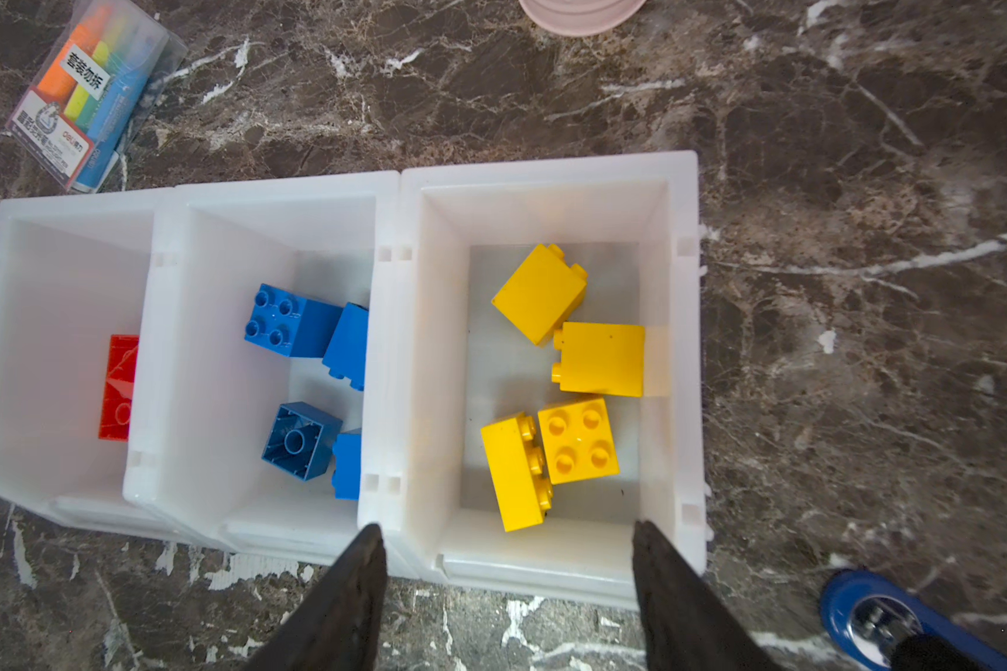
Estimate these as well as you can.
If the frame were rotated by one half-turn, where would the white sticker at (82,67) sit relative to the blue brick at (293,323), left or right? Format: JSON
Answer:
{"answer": "right"}
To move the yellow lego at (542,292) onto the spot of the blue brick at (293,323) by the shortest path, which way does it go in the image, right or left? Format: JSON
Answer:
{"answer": "left"}
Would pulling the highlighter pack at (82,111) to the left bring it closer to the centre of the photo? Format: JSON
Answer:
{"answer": "no"}
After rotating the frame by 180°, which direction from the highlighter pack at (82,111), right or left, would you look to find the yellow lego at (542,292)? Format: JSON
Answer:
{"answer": "left"}
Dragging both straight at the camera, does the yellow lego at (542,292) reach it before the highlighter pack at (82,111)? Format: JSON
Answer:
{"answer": "yes"}
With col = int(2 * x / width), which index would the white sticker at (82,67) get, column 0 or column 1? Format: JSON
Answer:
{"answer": "column 0"}
